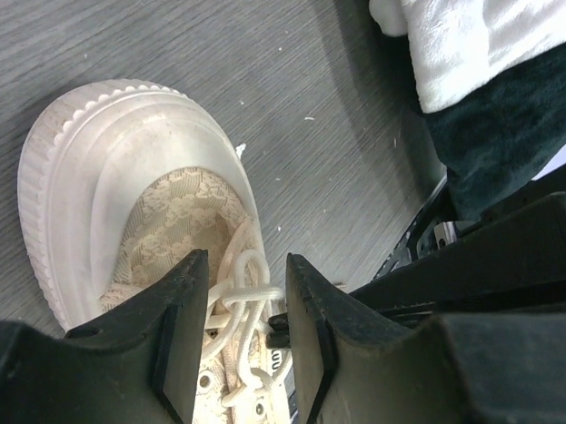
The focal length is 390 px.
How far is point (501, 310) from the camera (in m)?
0.115
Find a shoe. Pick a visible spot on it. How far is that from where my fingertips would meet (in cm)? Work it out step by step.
Where the fingertips would meet: at (245, 255), depth ≈ 14.9 cm
Shoe: at (134, 190), depth ≈ 13.0 cm
Ahead = object depth − fingertip depth = 13.0 − 14.9 = -1.9 cm
Right of the fingertips ≈ -3.6 cm
Down from the fingertips ≈ -2.4 cm
Straight-line distance = √(ahead² + right² + down²) = √((-1.9)² + (-3.6)² + (-2.4)²) = 4.7 cm
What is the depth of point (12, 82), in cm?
14.5
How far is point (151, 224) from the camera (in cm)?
14.9
